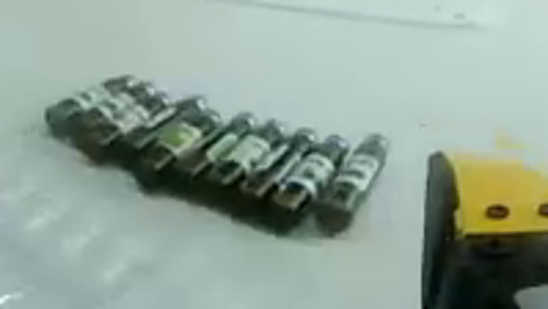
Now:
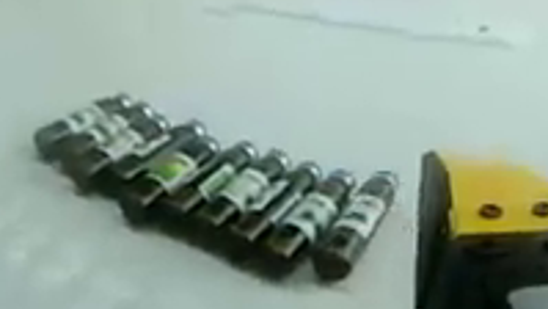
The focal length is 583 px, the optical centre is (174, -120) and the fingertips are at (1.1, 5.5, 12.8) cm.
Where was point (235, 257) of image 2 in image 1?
[243, 214]
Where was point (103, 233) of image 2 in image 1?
[117, 198]
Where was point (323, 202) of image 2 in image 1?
[322, 162]
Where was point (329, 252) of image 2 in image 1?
[330, 205]
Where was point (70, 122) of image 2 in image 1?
[79, 100]
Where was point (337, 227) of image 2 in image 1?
[337, 183]
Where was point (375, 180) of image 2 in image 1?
[369, 142]
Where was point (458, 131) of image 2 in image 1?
[445, 109]
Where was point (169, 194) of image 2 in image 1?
[179, 160]
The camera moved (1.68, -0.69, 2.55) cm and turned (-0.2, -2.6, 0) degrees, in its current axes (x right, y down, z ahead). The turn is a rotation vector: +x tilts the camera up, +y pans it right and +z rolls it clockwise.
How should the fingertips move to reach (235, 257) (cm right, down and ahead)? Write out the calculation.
Match in image 1: (243, 214)
Lens distortion: too large to triangulate
Depth: about 21.2 cm
Right of the camera: about 2.6 cm
Down from the camera: about 16.2 cm
From the fingertips = (right, down, depth) - fingertips = (2.6, 16.2, 21.2) - (1.1, 5.5, 12.8) = (1.5, 10.7, 8.4) cm
Between the fingers? no
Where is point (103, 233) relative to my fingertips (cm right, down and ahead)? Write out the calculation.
Match in image 1: (117, 198)
Lens distortion: too large to triangulate
Depth: about 23.3 cm
Right of the camera: about -3.3 cm
Down from the camera: about 16.3 cm
From the fingertips = (right, down, depth) - fingertips = (-3.3, 16.3, 23.3) - (1.1, 5.5, 12.8) = (-4.4, 10.8, 10.5) cm
Between the fingers? no
